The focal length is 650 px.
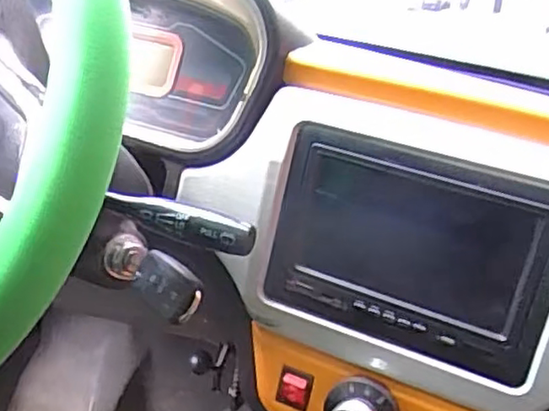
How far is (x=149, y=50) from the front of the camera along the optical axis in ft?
1.904

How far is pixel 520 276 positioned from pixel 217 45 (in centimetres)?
30.4

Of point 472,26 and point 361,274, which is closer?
point 361,274

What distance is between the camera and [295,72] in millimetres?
494

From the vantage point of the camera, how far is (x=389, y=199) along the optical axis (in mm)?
458

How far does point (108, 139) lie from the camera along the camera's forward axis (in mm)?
279

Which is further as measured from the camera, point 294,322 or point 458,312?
point 294,322

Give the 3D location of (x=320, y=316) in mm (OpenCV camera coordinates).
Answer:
(34, 83, 489)

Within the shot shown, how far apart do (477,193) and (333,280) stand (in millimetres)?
121

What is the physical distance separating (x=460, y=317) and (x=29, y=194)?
11.73 inches

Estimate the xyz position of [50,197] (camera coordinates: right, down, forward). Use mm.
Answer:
(-96, -3, 280)

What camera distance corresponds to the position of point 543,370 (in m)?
0.430

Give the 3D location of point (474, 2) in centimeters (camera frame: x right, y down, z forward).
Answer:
(18.8, -19.0, 61.6)

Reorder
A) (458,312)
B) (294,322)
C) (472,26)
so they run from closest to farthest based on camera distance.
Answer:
(458,312), (294,322), (472,26)

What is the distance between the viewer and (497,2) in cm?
61.0

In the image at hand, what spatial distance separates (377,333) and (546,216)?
142mm

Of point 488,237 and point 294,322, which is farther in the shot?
point 294,322

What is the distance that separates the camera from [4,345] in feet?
0.921

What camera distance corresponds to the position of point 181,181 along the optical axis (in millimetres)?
524

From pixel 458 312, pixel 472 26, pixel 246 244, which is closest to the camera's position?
pixel 246 244

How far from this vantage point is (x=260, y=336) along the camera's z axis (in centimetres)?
51.8

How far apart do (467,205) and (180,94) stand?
0.258 metres

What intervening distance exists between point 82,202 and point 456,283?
0.273 meters
